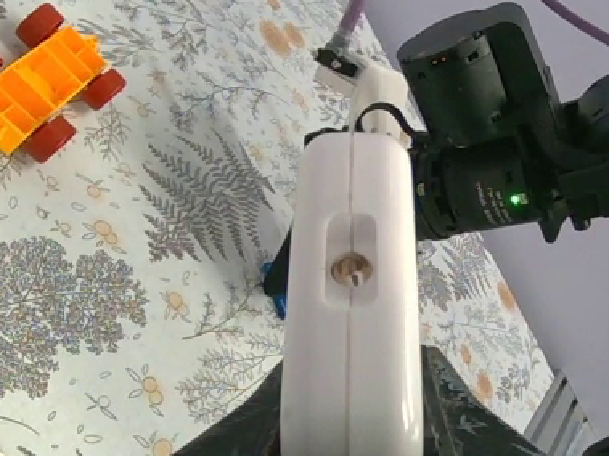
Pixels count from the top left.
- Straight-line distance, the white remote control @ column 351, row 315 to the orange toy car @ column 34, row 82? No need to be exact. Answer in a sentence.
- From the white remote control @ column 351, row 315 to the orange toy car @ column 34, row 82 it is 0.36 metres.
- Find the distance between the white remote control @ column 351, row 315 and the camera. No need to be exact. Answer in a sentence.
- Along the camera's viewing axis, the white remote control @ column 351, row 315 is 0.09 metres out.
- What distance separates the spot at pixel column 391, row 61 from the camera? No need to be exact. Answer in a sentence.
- From the lens, the spot at pixel column 391, row 61 is about 0.90 metres away.
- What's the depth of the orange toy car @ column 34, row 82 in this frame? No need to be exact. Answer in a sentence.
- In this image, the depth of the orange toy car @ column 34, row 82 is roughly 0.40 metres.
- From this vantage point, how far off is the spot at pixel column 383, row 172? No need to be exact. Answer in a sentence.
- The spot at pixel column 383, row 172 appears at a camera distance of 0.10 metres.
